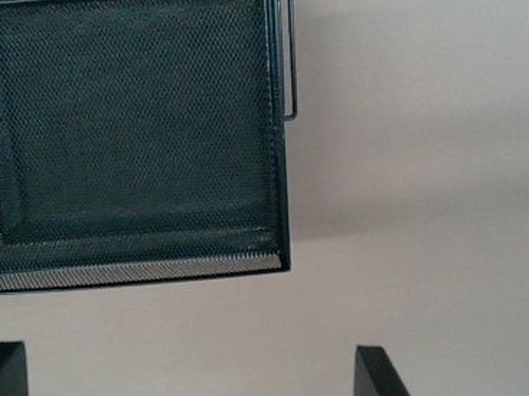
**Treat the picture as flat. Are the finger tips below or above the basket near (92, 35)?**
The finger tips appear below the basket near (92, 35) in the picture.

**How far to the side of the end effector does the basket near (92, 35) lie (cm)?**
For the basket near (92, 35): 11.1 cm to the left.

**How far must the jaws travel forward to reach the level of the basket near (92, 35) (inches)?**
About 14.0 in, forward only.

